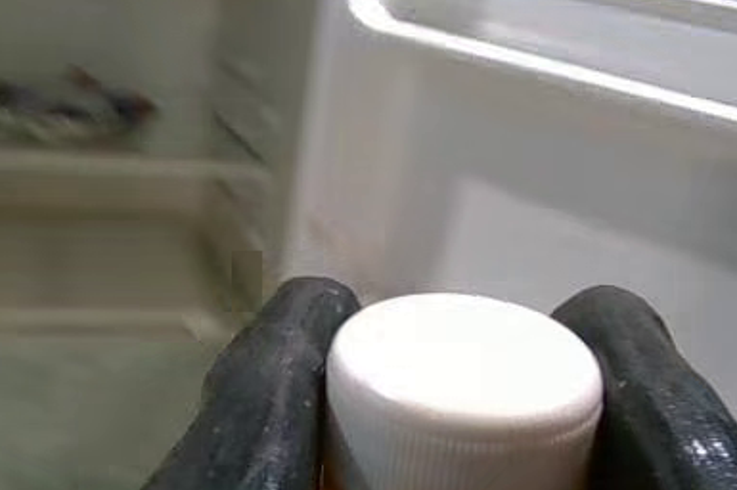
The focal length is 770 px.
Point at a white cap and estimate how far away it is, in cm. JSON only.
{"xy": [464, 397], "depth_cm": 7.1}
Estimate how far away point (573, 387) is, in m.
0.074
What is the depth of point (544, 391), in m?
0.073
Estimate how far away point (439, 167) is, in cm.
55.1
